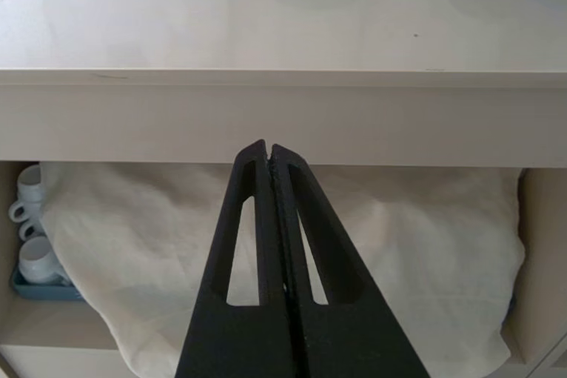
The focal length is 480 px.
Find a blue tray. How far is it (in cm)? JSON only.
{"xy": [34, 291], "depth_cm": 78.3}
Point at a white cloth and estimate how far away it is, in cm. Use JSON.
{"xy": [129, 213], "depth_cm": 70.9}
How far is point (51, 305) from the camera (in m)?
0.787
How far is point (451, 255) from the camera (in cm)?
67.4
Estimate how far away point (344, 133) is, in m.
0.415
